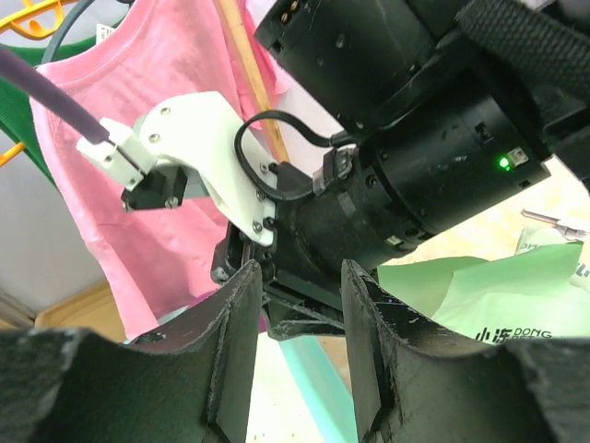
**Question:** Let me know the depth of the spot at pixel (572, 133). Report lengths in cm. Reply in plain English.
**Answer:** From the viewpoint of this photo, the spot at pixel (572, 133) is 10.1 cm away.

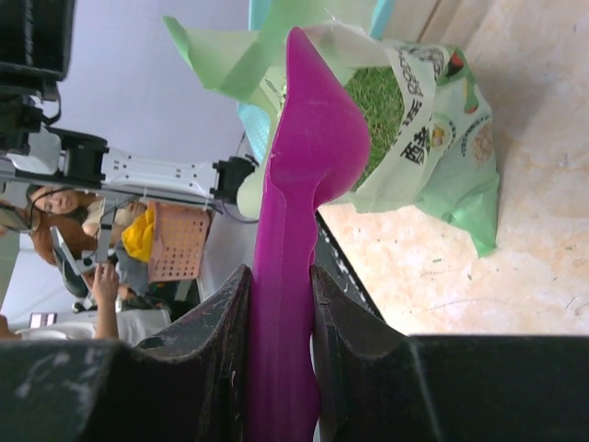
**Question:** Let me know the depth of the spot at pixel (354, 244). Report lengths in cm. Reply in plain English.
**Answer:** From the viewpoint of this photo, the spot at pixel (354, 244) is 54.2 cm away.

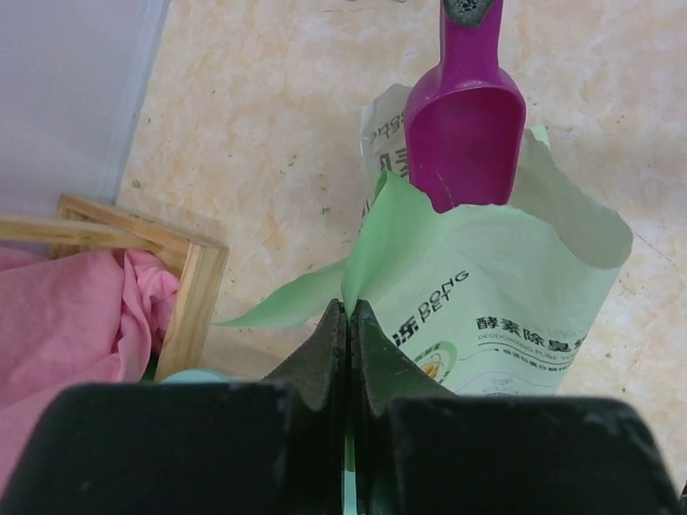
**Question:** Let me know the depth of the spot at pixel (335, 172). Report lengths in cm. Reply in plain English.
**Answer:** From the viewpoint of this photo, the spot at pixel (335, 172) is 46.9 cm away.

